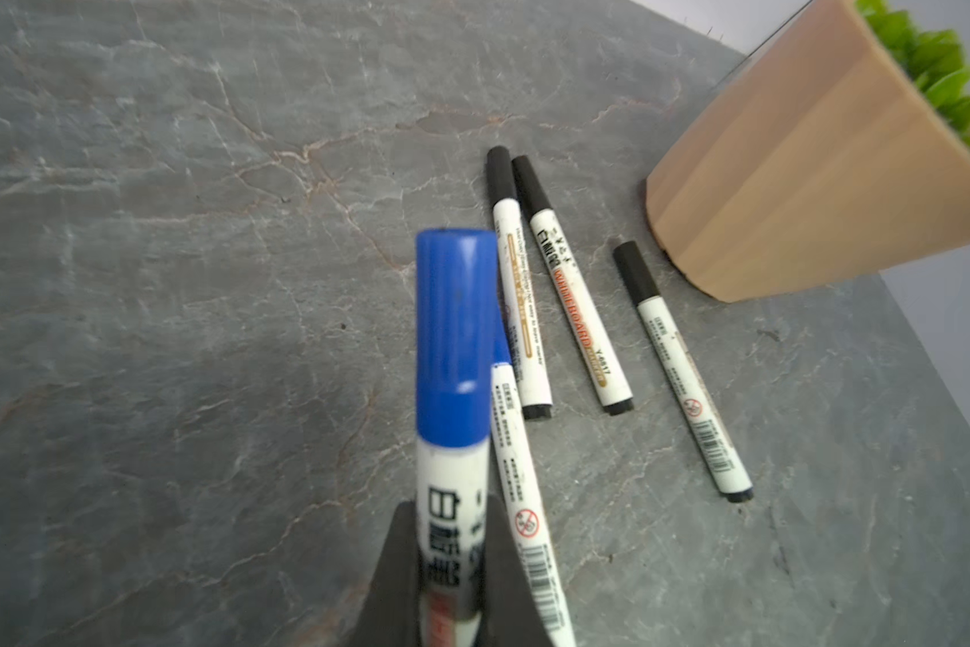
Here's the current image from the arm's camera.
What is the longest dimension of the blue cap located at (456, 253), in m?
It measures roughly 0.033 m.
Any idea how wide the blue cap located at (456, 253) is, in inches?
The blue cap located at (456, 253): about 0.5 in.
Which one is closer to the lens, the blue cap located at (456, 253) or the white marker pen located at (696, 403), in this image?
It looks like the blue cap is nearer.
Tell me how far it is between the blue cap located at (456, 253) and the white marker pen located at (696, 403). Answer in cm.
20.2 cm
